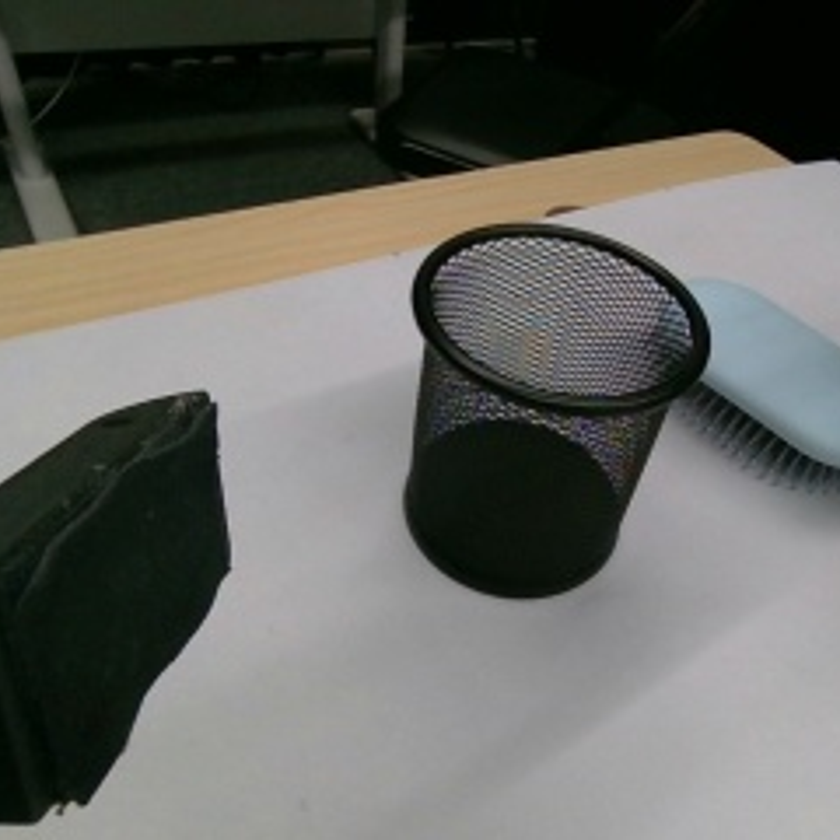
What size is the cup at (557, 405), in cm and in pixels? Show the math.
Physical size: about 12.5 cm
Edge pixels: (548, 591), (566, 228)
Size in pixels = sqrt((566 - 548)^2 + (591 - 228)^2) = 363 px
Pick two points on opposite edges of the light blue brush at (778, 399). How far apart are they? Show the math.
Physical size: about 6.5 cm
Edge pixels: (740, 458), (821, 336)
Size in pixels = sqrt((821 - 740)^2 + (458 - 336)^2) = 146 px
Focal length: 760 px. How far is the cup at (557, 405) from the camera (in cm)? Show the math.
Depth = focal length * physical size / size in pixels = 760 * 12.5 / 363 = 26.2 cm
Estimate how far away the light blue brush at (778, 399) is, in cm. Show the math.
Depth = focal length * physical size / size in pixels = 760 * 6.5 / 146 = 33.8 cm
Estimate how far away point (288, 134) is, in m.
1.763
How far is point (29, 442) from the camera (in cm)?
27.4
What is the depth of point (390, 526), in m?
0.278
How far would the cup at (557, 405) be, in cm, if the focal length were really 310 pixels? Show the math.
Depth = focal length * physical size / size in pixels = 310 * 12.5 / 363 = 10.7 cm
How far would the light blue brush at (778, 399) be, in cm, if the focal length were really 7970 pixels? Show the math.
Depth = focal length * physical size / size in pixels = 7970 * 6.5 / 146 = 354.8 cm
